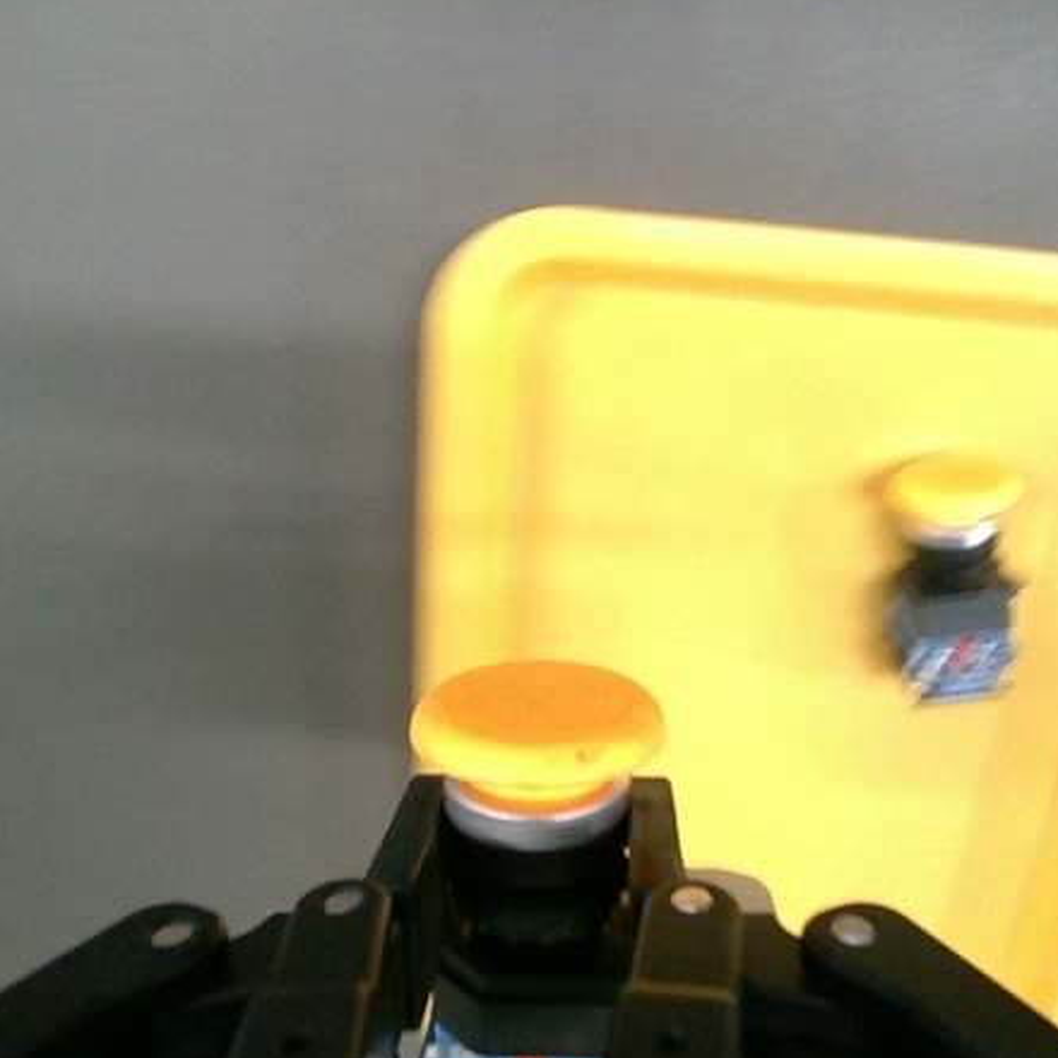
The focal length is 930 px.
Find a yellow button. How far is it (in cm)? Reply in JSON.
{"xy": [535, 734], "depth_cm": 13.4}
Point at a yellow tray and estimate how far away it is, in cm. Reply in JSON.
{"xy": [674, 405], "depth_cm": 30.8}
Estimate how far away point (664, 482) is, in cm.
31.6
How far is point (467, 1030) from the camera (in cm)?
12.7
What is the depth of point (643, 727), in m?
0.139
